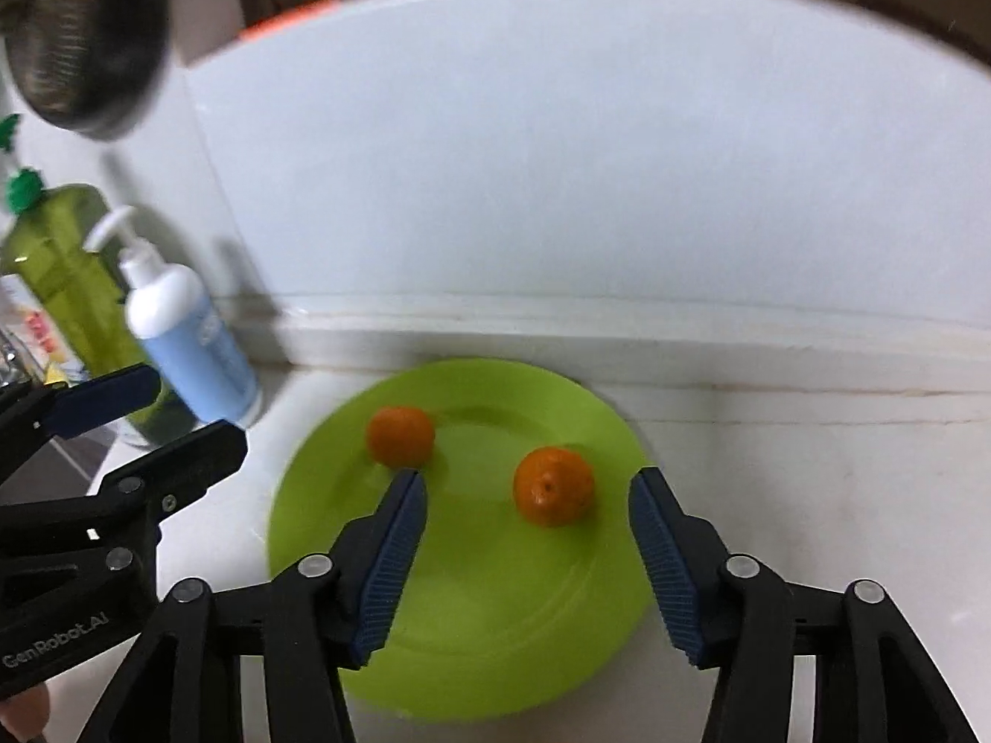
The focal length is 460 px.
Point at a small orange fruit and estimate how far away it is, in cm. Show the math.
Location: (552, 481)
Endpoints: (513, 486), (593, 486)
Span in the image = 593 - 513 = 80 px
Actual span: about 4.1 cm
Depth = focal length * actual span / span in the image = 460 * 4.1 / 80 = 23.6 cm
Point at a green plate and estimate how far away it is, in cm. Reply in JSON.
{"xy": [511, 612], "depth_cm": 20.4}
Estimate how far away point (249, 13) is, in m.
0.214
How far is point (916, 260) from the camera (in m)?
0.217
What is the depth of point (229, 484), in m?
0.271
